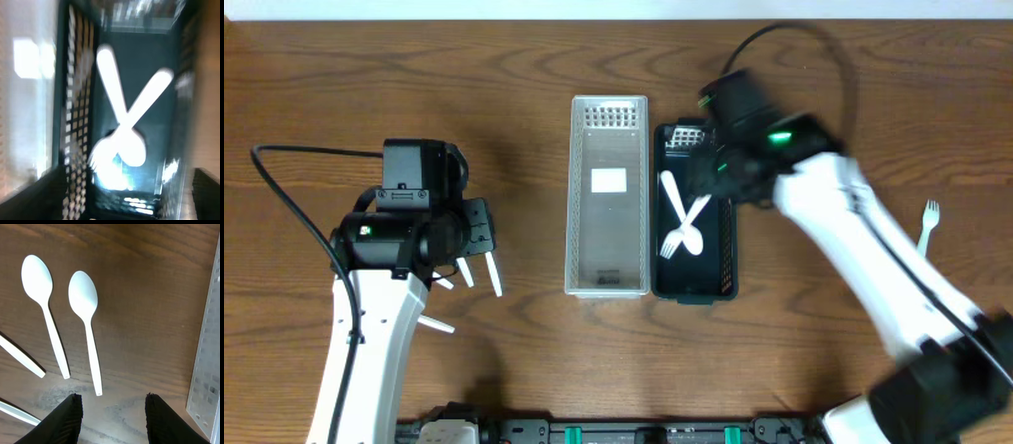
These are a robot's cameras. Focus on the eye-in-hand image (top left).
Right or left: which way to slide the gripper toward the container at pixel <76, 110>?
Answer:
Left
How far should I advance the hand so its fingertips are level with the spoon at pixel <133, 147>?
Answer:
15.0 cm
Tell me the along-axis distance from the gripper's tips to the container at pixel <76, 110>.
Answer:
13.2 cm
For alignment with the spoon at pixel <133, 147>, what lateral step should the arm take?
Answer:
Right 0.6 cm
